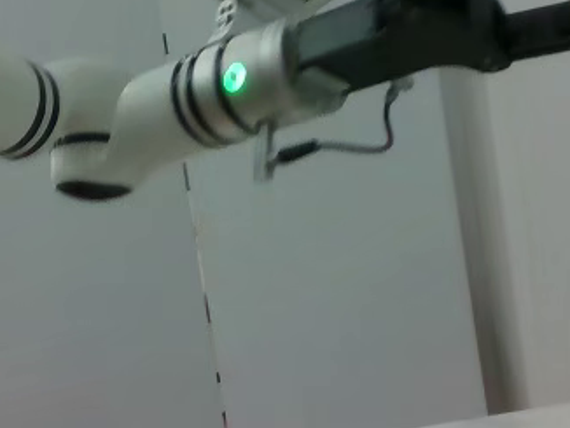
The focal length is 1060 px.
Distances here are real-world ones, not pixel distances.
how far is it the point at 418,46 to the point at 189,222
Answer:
1.10 m
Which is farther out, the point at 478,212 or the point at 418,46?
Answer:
The point at 478,212
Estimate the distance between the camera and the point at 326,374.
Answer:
1.66 m
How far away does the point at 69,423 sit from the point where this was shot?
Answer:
1.67 m
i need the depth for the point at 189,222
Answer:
1.64 m
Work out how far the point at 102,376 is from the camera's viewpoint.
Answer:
1.67 m
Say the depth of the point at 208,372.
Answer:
1.68 m
